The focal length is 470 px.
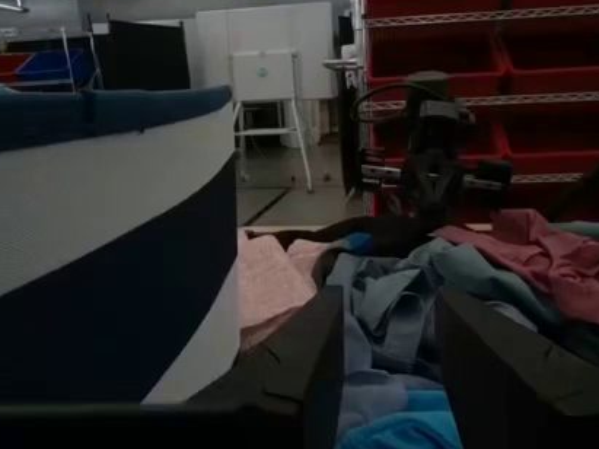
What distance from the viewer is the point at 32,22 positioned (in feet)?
19.496

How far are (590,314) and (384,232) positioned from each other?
0.304m

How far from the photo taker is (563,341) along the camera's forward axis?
0.429 m

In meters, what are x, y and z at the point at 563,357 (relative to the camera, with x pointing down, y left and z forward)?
(0.020, -0.040, 0.066)

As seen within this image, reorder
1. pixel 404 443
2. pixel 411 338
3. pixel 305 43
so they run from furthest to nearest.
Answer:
pixel 305 43 > pixel 411 338 > pixel 404 443

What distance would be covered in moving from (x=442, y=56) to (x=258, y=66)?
3932 millimetres

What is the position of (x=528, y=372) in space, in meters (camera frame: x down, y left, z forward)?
(0.021, -0.033, 0.064)

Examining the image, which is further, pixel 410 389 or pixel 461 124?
pixel 461 124

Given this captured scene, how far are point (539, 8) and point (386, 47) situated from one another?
0.668 meters

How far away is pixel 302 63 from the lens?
566.7cm

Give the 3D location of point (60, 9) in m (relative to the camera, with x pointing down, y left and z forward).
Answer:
(-2.561, 2.824, 5.936)

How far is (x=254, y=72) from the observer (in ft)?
18.834

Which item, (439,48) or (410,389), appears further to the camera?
(439,48)

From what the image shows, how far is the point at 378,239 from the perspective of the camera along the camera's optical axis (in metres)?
0.623

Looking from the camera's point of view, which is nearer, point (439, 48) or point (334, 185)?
point (439, 48)

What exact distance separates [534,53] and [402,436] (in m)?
2.271

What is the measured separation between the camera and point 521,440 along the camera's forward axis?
0.065m

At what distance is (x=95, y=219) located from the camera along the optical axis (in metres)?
0.131

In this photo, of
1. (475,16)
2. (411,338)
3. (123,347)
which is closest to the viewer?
(123,347)

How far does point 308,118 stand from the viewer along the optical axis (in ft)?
20.334

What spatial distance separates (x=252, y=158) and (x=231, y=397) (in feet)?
20.595

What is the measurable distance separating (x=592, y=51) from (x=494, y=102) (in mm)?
534

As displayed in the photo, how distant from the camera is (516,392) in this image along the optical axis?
6.6cm
